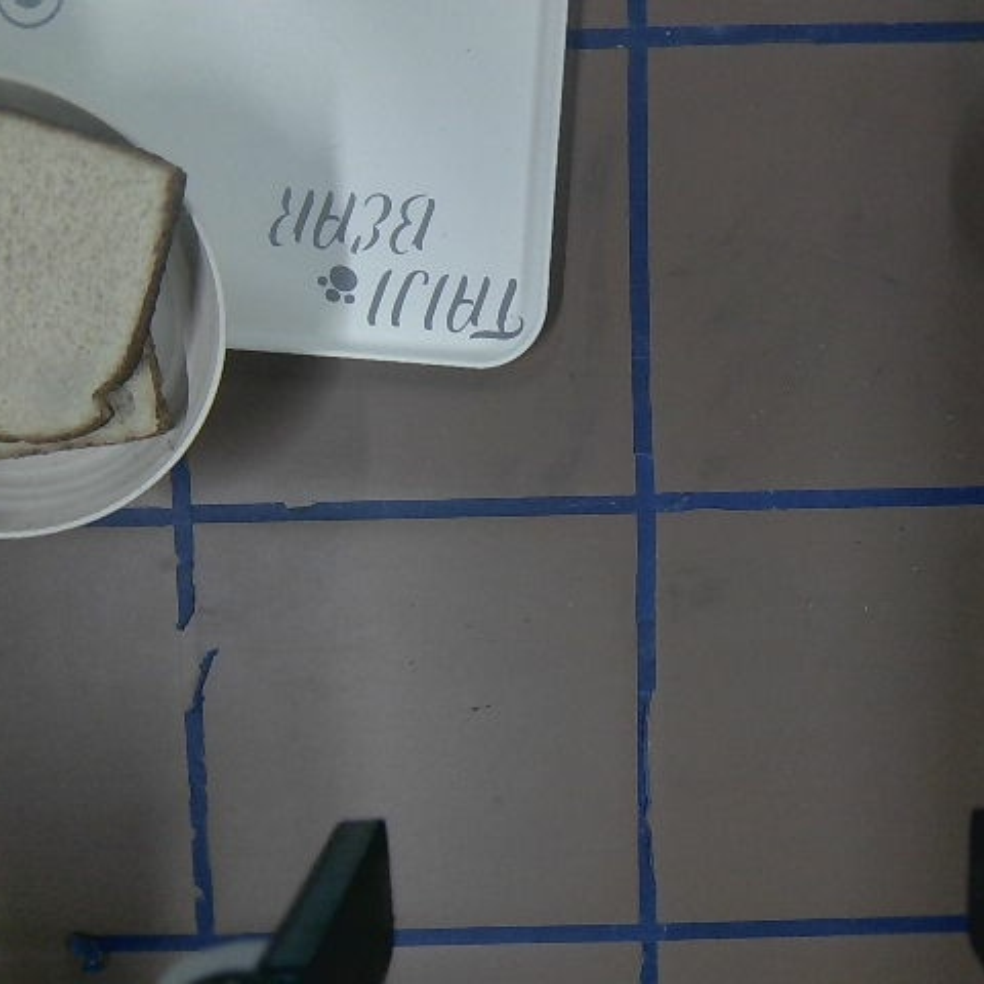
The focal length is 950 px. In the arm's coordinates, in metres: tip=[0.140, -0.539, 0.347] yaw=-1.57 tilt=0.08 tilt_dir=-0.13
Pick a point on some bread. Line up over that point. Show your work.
Bread: at (58, 216)
Spot straight below the gripper: (621, 582)
Gap right in the picture ≈ -0.229 m
Gap up in the picture ≈ 0.168 m
Picture right, in the arm's axes = (cos(yaw), sin(yaw)) = (cos(-1.57), sin(-1.57)) = (0.001, -1.000)
Picture up, in the arm's axes = (-sin(yaw), cos(yaw)) = (1.000, 0.001)
Move = gap right × picture right + gap up × picture up = -0.229 × (0.001, -1.000) + 0.168 × (1.000, 0.001) = (0.168, 0.229) m
Target = tip + move = (0.140, -0.539) + (0.168, 0.229) = (0.308, -0.310) m
Distance to move = √(0.168² + 0.229²) = 0.284 m
Lined up before the move (within 0.02 m)? 0.284 ≥ 0.02, so no
